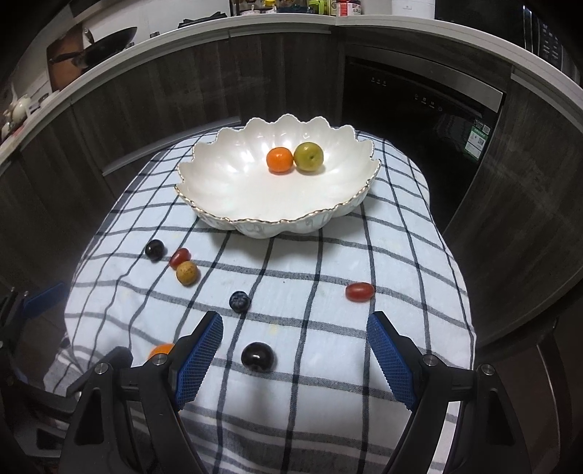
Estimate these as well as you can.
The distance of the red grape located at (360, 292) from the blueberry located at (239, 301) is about 0.117 metres.
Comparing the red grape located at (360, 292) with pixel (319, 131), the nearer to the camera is the red grape located at (360, 292).
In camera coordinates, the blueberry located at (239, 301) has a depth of 0.209 metres.
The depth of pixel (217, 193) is 0.316 metres.
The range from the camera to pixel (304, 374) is 0.175 metres.
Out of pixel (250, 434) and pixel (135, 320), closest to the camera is pixel (250, 434).
